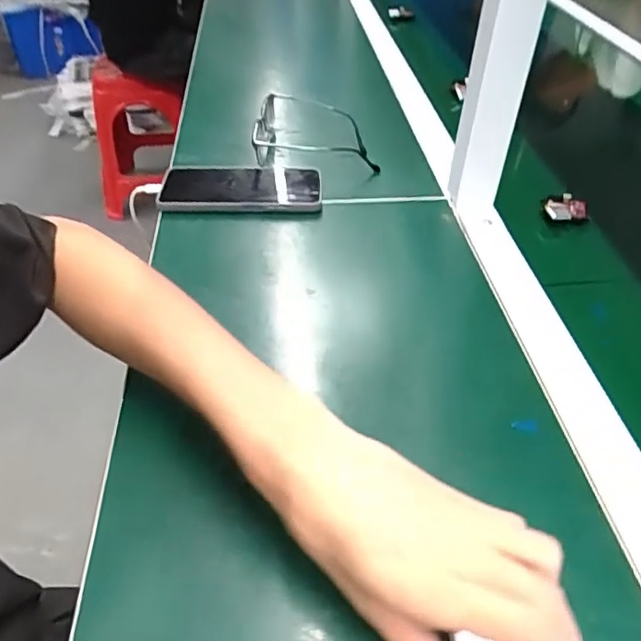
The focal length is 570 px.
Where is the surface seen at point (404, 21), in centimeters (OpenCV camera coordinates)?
(15.5, -54.9, 104.8)

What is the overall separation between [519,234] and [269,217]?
26.0 cm

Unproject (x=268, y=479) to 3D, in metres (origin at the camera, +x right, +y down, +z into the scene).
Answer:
(-0.027, 0.081, 0.290)

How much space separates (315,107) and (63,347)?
0.921m

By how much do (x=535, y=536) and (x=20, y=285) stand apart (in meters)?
0.317

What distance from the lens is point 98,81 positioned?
5.979 ft

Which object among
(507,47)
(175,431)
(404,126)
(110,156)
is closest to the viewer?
(175,431)

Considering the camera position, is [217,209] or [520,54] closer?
[520,54]

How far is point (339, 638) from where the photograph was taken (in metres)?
0.289

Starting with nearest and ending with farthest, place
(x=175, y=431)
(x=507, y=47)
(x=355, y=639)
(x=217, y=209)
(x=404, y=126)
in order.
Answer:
1. (x=355, y=639)
2. (x=175, y=431)
3. (x=507, y=47)
4. (x=217, y=209)
5. (x=404, y=126)

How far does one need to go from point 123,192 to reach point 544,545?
1.910 m

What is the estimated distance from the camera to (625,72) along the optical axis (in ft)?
4.953

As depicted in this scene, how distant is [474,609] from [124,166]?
2.161m

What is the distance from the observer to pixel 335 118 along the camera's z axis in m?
0.693

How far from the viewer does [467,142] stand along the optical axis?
0.556 metres

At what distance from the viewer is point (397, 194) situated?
0.619 metres

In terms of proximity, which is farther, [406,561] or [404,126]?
[404,126]

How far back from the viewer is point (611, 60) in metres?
1.482

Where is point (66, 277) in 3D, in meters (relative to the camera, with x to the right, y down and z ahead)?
(-0.170, -0.029, 0.380)

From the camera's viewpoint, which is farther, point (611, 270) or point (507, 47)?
point (611, 270)

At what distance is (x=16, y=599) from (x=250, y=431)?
239 mm

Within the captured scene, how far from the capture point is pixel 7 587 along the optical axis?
0.392 m

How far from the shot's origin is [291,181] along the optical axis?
0.634 metres
